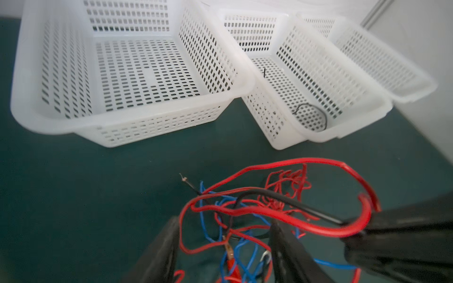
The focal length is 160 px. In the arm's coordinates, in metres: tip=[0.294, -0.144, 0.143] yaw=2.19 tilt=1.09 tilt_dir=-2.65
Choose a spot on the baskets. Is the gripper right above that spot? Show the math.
Baskets: at (147, 127)
Spot straight below the gripper: (197, 243)
Offset right in the picture ≈ -0.084 m
Offset up in the picture ≈ 0.122 m
Picture right, in the arm's axes = (cos(yaw), sin(yaw)) = (cos(2.19), sin(2.19)) = (-0.580, 0.814)
Picture up, in the arm's axes = (-sin(yaw), cos(yaw)) = (-0.814, -0.580)
Move = offset right × picture right + offset up × picture up = -0.084 × (-0.580, 0.814) + 0.122 × (-0.814, -0.580) = (-0.051, -0.139) m
Target = tip + move = (0.294, -0.144) + (-0.051, -0.139) = (0.243, -0.283) m
Length of the move = √((-0.051)² + (-0.139)²) = 0.148 m
Lined up (within 0.02 m)? 0.148 ≥ 0.02, so no
